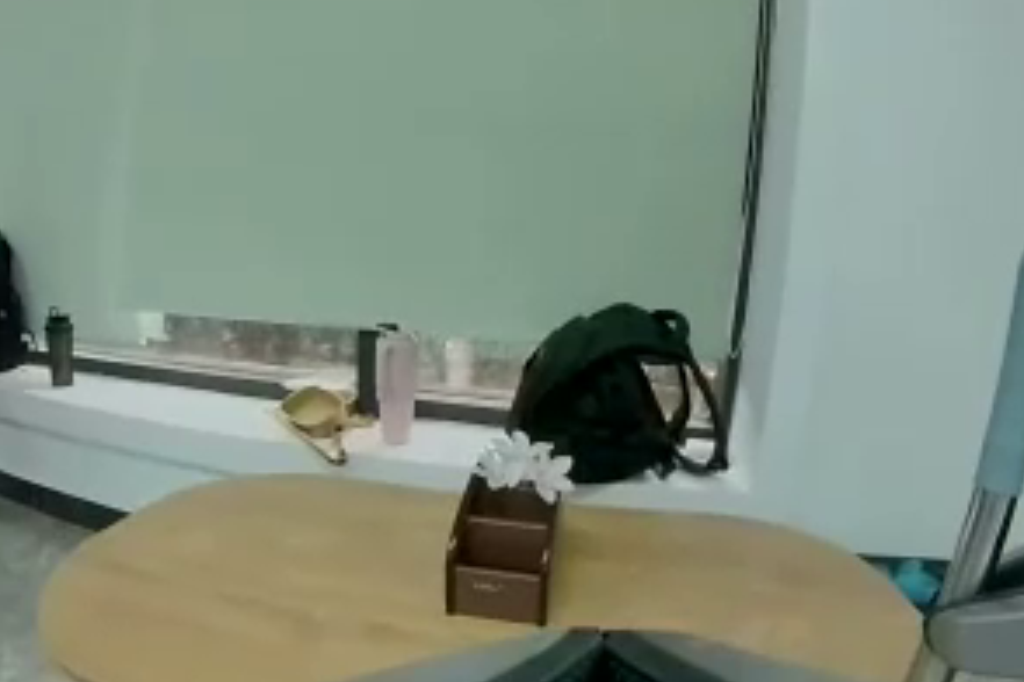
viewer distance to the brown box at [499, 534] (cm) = 52.3
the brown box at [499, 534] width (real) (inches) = 4.1
